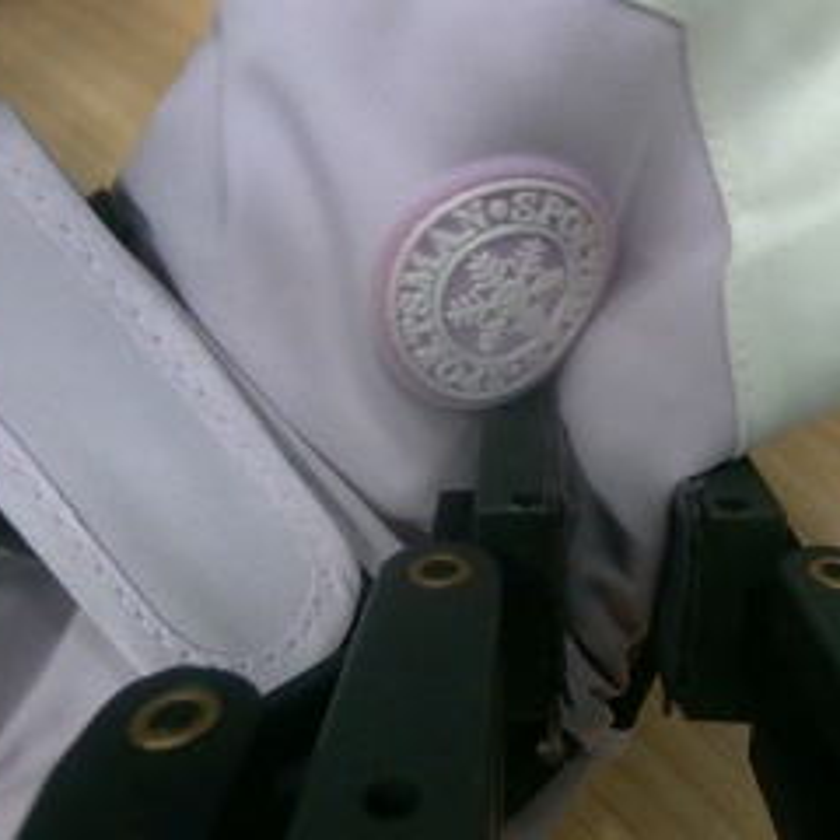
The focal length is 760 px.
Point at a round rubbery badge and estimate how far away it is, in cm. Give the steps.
Position in the image: (498, 264)
Edge pixels: (416, 390), (564, 169)
Apparent span = √((564 - 416)² + (390 - 169)²) = 266 px
Physical span ≈ 2.6 cm
Depth = focal length · physical span / apparent span = 760 · 2.6 / 266 = 7.4 cm
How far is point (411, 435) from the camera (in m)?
0.08
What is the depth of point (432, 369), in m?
0.08
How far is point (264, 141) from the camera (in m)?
0.07
